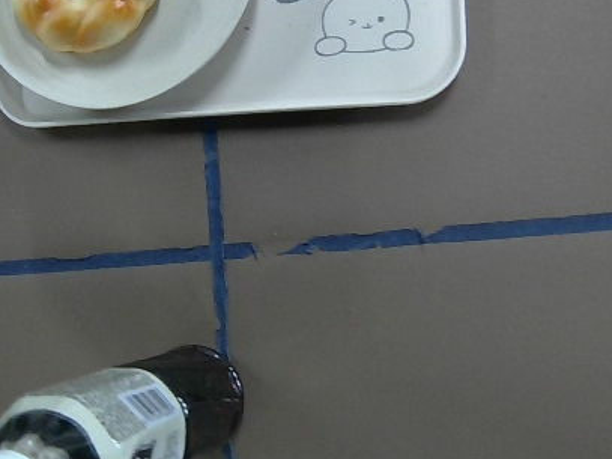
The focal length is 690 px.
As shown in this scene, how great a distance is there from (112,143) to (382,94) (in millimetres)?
179

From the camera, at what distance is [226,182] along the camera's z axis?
43.8 centimetres

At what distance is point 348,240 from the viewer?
0.423 metres

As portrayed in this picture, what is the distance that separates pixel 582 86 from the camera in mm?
403

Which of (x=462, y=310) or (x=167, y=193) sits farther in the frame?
(x=167, y=193)

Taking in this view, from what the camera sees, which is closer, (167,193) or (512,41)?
(512,41)

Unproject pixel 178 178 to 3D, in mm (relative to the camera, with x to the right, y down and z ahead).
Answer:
(-82, -33, 444)

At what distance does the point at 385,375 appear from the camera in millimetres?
415

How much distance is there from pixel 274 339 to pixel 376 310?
0.065 m

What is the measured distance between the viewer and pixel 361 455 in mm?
415

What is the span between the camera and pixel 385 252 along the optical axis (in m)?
0.418

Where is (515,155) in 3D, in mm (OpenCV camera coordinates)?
(121, -43, 408)

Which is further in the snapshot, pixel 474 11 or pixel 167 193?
pixel 167 193

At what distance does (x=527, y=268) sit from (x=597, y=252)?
3.9cm

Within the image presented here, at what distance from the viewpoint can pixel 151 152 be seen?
44.8cm

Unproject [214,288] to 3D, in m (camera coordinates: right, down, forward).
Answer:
(-0.058, 0.037, 0.436)

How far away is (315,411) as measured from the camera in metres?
0.421

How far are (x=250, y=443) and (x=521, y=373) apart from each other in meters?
0.165

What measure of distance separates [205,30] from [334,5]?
3.26 inches

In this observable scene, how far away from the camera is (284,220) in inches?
16.93

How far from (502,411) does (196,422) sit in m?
0.176
